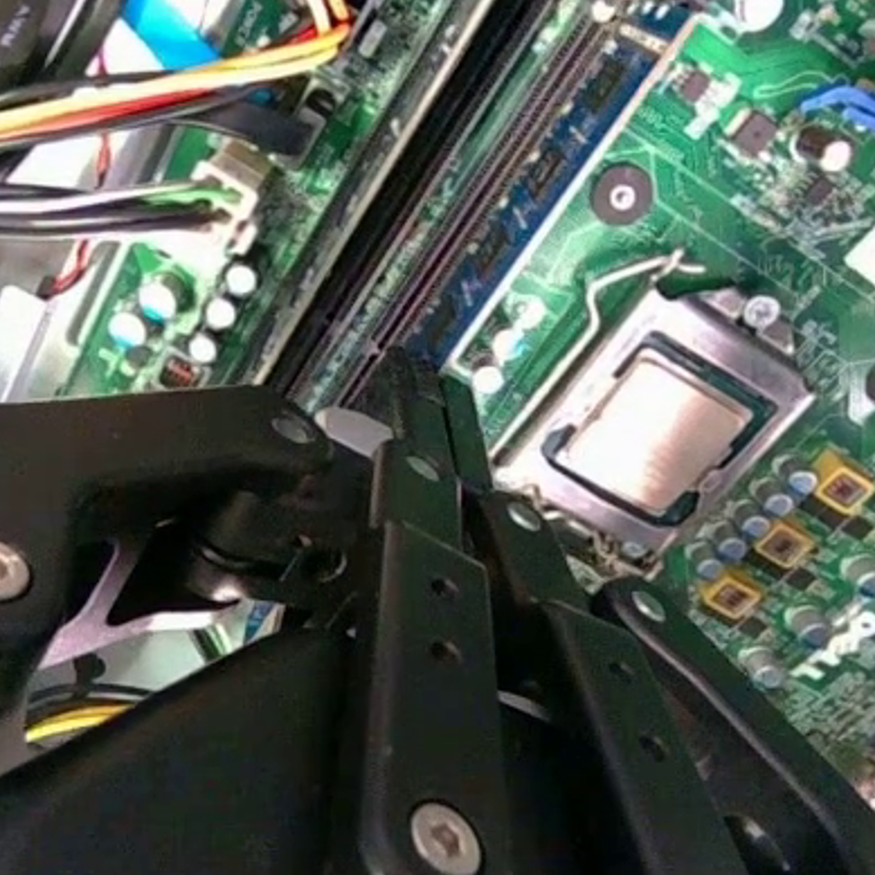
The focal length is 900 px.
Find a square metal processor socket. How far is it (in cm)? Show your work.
Location: (662, 428)
Endpoints: (616, 496), (694, 378)
Size in the image = sqrt((694 - 616)**2 + (496 - 378)**2) = 141 px
Actual size ~ 3.2 cm
Distance from the camera = focal length * actual size / size in the image = 900 * 3.2 / 141 = 20.4 cm
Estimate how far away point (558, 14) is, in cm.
15.6
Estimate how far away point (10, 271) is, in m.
0.207
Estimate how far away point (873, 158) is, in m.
0.168
